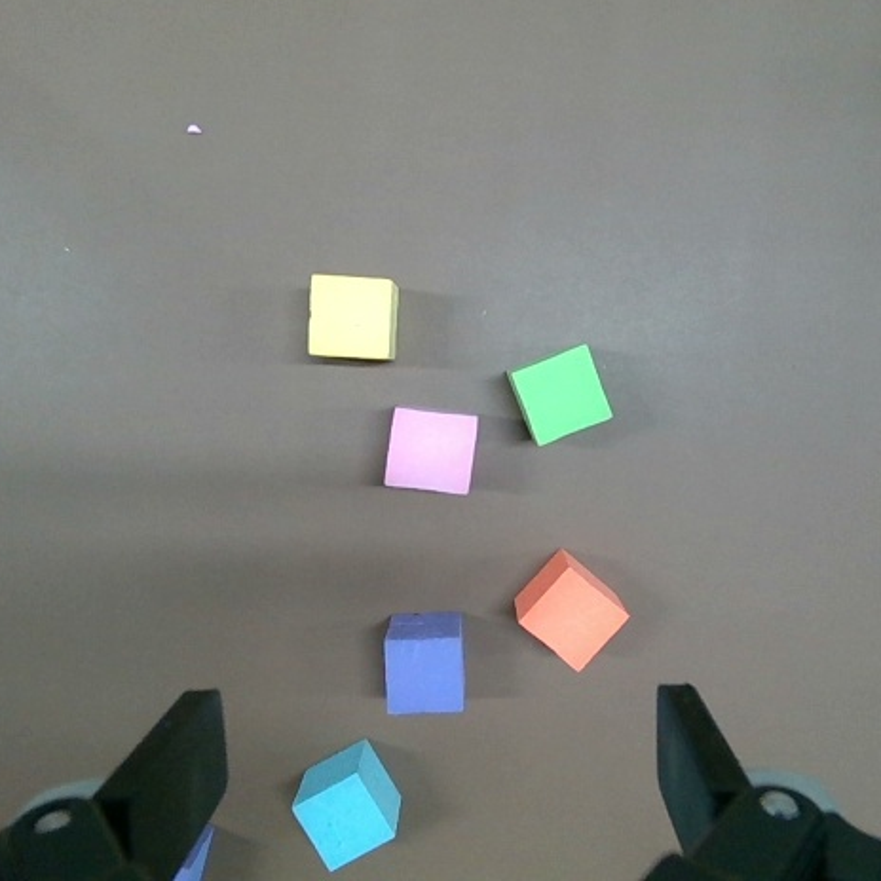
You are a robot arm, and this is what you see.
Input: which way to nudge the arm for the pink block at pixel column 433, row 445, left or right
Tell me briefly.
Output: Hmm, left.
Input: which way to nudge the arm for the yellow foam cube, left or right
Tell me briefly.
Output: Hmm, left.
Input: which way to nudge the arm for the green block at pixel column 559, row 392, left or right
Tell me briefly.
Output: Hmm, right.
